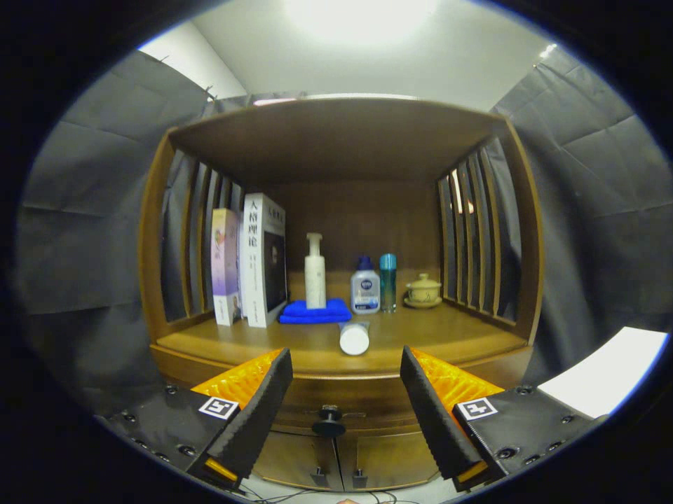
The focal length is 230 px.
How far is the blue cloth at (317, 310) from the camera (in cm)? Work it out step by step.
Physical size ~ 12.4 cm
Edge pixels: (282, 313), (348, 309)
Size in the image = sqrt((348 - 282)**2 + (313 - 309)**2) = 66 px
Distance from the camera = focal length * physical size / size in the image = 230 * 12.4 / 66 = 43.2 cm
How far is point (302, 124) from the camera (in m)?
0.283
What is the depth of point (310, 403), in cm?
21.1
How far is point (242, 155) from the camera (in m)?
0.367
